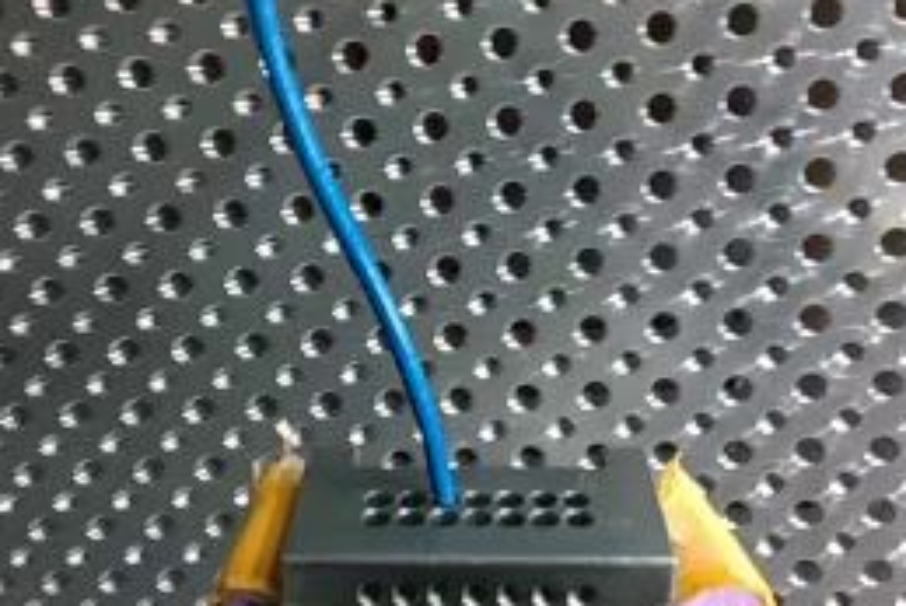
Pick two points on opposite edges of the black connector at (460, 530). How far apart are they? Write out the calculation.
Actual span ≈ 4.0 cm
Edge pixels: (288, 530), (666, 530)
Apparent span = 666 - 288 = 378 px
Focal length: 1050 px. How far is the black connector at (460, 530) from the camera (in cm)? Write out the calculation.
Distance = focal length × actual span / apparent span = 1050 × 4.0 / 378 = 11.1 cm
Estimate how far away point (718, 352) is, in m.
0.296
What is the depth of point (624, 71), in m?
0.276
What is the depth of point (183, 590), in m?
0.346
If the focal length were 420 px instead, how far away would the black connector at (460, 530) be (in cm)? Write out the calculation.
Distance = focal length × actual span / apparent span = 420 × 4.0 / 378 = 4.4 cm
